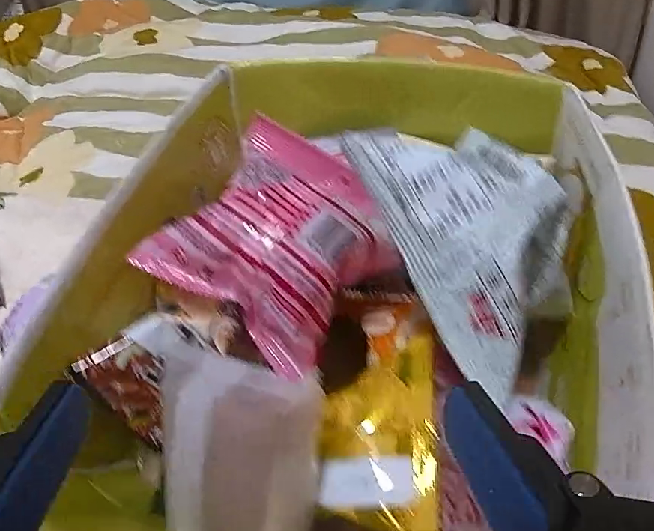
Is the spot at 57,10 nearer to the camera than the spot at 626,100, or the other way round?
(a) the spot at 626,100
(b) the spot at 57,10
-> a
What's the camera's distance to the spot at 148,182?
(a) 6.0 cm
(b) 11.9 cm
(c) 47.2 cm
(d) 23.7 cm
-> d
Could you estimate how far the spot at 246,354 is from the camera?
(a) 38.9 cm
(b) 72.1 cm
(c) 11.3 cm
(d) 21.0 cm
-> d
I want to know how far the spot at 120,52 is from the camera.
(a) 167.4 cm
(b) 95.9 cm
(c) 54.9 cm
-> b
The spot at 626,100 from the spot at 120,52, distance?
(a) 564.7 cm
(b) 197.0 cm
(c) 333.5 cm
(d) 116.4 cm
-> d
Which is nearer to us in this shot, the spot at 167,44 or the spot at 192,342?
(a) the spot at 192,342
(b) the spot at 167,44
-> a
